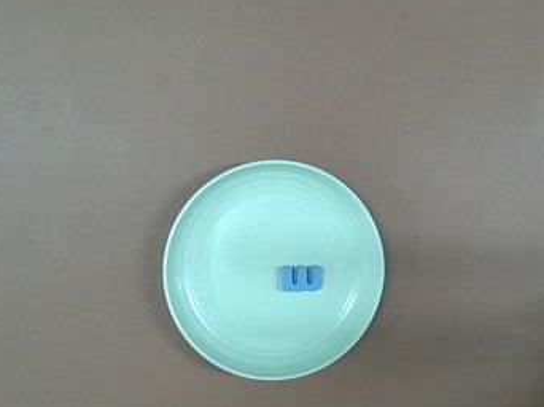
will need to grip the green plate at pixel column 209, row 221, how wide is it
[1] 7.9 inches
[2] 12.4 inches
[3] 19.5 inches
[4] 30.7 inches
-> [1]
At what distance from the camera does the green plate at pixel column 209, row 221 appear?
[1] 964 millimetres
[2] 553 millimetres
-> [2]
